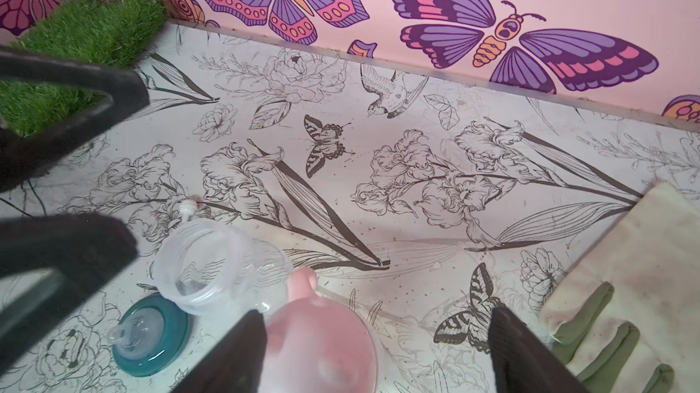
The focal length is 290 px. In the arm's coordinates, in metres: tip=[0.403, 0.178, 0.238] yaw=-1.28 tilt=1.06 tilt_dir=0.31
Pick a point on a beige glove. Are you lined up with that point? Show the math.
Beige glove: pixel (692, 284)
Where the gripper would land if lowered straight down: (385, 357)
Gap right in the image ~ 0.313 m
Gap up in the image ~ 0.059 m
Image right, in the arm's axes = (cos(yaw), sin(yaw)) = (cos(-1.28), sin(-1.28)) = (0.287, -0.958)
Image up, in the arm's axes = (-sin(yaw), cos(yaw)) = (0.958, 0.287)
Move = gap right * image right + gap up * image up = 0.313 * (0.287, -0.958) + 0.059 * (0.958, 0.287) = (0.146, -0.283) m
New position = tip + move = (0.403, 0.178) + (0.146, -0.283) = (0.549, -0.105) m
Length of the move = sqrt(0.146**2 + (-0.283)**2) = 0.318 m
Lined up (within 0.02 m)? 0.318 >= 0.02, so no
